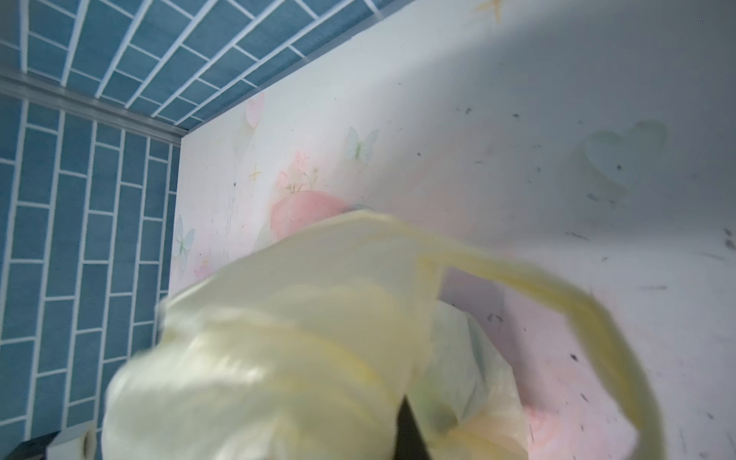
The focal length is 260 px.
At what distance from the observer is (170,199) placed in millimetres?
610

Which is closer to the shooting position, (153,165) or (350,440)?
(350,440)

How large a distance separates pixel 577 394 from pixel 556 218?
0.312 feet

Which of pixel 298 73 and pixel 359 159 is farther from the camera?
pixel 298 73

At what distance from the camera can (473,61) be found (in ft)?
0.658

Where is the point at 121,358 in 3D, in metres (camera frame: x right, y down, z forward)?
(-0.530, 0.240, 0.548)

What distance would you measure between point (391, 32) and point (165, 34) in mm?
304

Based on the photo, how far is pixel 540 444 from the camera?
15.4cm

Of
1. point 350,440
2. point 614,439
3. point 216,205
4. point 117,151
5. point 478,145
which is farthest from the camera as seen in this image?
point 117,151

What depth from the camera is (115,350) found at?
541mm

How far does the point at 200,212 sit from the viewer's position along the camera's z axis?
49.8 centimetres

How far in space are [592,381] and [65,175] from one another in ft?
2.630

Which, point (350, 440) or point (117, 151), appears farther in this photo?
point (117, 151)

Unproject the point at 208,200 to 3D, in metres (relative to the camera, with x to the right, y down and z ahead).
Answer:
(-0.300, -0.063, 0.478)

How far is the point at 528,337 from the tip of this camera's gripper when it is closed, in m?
0.120

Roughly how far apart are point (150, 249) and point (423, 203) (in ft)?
2.159

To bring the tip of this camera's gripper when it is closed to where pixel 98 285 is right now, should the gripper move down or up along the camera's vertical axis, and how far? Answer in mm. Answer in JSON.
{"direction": "down", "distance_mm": 41}

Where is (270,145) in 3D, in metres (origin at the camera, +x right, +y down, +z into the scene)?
(-0.142, -0.122, 0.367)

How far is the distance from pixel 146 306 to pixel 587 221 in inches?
30.65

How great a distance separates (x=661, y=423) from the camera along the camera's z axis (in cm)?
12.7

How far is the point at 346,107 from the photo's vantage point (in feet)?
0.920

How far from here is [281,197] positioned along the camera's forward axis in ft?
1.115

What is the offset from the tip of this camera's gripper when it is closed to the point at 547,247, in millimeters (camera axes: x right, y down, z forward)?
(110, -45, 66)

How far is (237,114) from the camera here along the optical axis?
43.7 centimetres

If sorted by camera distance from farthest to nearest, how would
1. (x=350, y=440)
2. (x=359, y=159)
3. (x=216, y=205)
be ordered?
(x=216, y=205) > (x=359, y=159) > (x=350, y=440)

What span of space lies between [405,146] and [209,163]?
428mm

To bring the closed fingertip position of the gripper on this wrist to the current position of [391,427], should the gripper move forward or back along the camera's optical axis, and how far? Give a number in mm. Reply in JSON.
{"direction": "back", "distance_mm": 26}
